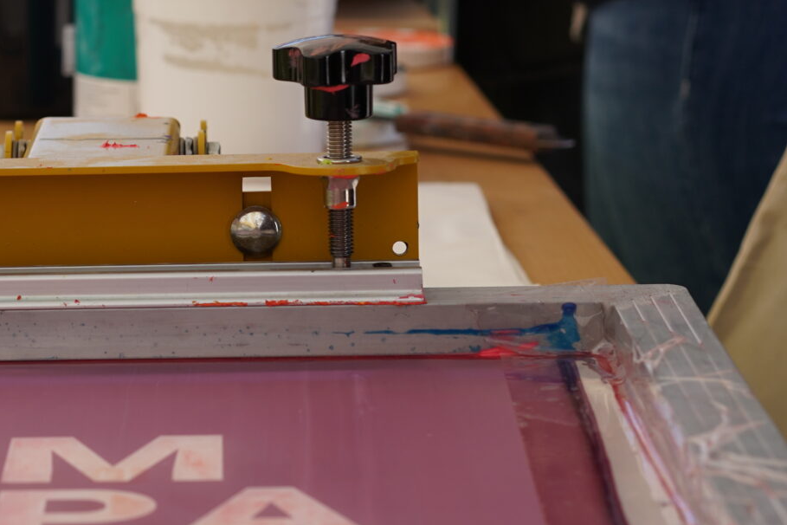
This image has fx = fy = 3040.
> Looking at this photo, is the white plastic bucket farther from the camera than the black knob screw located at column 338, row 107?
[1] No [2] Yes
2
> Depth to pixel column 651, row 74, please.
[1] 3.13 metres [2] 2.06 metres
2
> Check whether the distance from the camera to pixel column 545, row 27 is below 1 metre.
[1] Yes [2] No
2
> distance from camera to pixel column 60, row 65?
[1] 1.97 metres [2] 9.05 metres [3] 4.22 metres [4] 19.38 metres
1
